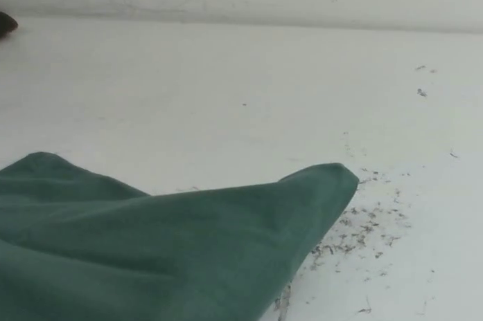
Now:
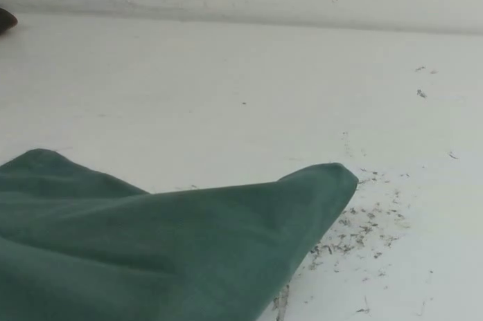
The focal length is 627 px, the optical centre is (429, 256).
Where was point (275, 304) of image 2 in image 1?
[276, 304]
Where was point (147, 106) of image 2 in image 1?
[147, 108]
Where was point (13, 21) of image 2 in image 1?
[13, 25]
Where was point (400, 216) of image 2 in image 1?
[401, 216]
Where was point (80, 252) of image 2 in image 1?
[80, 255]
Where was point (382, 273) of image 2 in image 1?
[383, 273]
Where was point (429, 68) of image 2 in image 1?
[429, 67]
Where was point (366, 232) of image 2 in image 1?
[368, 231]
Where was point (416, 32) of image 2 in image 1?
[416, 31]
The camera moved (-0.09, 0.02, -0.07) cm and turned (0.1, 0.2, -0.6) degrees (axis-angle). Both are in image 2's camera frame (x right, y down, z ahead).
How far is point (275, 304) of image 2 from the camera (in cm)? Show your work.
Same point in image 1: (276, 304)
Lens distortion: small
With the camera's turn undone = (276, 304) rotated by (-0.1, -0.2, 0.6) degrees = (273, 304)
Shift in x = 273 - 275 = -2 px, too small to triangulate
Depth ≈ 36.0 cm
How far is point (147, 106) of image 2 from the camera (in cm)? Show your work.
Same point in image 1: (147, 108)
Lens distortion: small
With the camera's turn undone = (147, 108) rotated by (-0.1, -0.2, 0.6) degrees = (146, 106)
Shift in x = 146 - 147 = -1 px, too small to triangulate
Depth ≈ 57.5 cm
